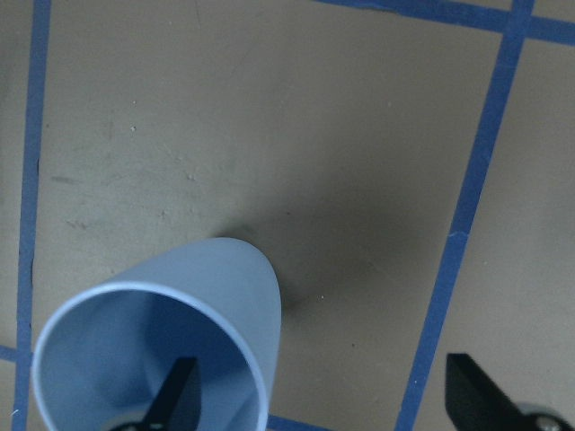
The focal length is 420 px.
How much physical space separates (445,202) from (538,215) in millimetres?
45

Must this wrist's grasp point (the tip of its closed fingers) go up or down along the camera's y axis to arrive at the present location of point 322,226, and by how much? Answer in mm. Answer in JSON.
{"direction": "up", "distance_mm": 52}

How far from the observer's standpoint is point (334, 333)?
23.1 centimetres

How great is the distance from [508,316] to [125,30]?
0.25 metres

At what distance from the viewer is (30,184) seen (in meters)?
0.24

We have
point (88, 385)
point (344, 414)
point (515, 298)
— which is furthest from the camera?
point (344, 414)

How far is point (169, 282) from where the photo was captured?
13.1 cm

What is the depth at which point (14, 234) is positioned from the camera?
9.63 inches

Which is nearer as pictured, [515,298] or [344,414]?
[515,298]

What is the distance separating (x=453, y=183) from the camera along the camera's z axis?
20.8cm

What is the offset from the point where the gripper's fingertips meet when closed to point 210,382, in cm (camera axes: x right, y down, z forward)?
(-4.8, 2.0, 3.4)

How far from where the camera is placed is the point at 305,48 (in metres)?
0.20

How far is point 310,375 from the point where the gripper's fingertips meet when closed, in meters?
0.09

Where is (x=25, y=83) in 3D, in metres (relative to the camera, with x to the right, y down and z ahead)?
(-0.143, -0.072, 0.226)

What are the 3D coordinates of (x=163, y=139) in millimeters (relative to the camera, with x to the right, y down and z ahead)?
(-67, -40, 222)

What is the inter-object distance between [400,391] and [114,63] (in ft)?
0.77

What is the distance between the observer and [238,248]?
0.660 feet

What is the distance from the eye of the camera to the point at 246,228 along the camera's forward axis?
0.23m

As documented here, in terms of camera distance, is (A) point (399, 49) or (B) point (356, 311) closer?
(A) point (399, 49)

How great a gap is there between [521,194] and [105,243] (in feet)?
0.73

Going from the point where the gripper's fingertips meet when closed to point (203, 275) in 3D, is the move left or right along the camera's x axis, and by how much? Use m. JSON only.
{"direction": "left", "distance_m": 0.041}

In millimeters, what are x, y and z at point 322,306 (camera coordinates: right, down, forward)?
(18, 50, 229)

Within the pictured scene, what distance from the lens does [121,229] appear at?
235 mm

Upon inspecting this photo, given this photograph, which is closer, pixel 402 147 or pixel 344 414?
pixel 402 147

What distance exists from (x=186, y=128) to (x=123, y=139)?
36 millimetres

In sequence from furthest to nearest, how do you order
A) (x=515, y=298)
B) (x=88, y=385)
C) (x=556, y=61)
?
1. (x=515, y=298)
2. (x=556, y=61)
3. (x=88, y=385)

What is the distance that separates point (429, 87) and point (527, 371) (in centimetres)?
15.8
